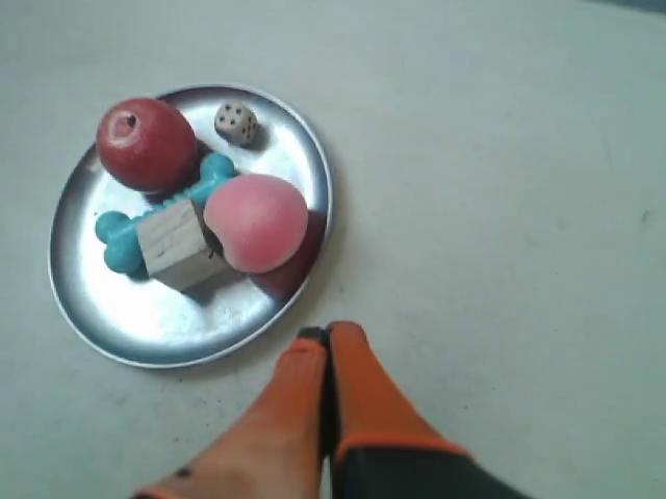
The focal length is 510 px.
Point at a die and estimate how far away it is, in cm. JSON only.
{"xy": [236, 125], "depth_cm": 45.4}
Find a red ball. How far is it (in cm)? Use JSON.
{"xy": [147, 140], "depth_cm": 42.1}
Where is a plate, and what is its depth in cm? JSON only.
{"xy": [144, 324], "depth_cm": 43.6}
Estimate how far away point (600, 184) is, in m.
0.404
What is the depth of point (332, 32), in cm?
50.6
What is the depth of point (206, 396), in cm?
40.8
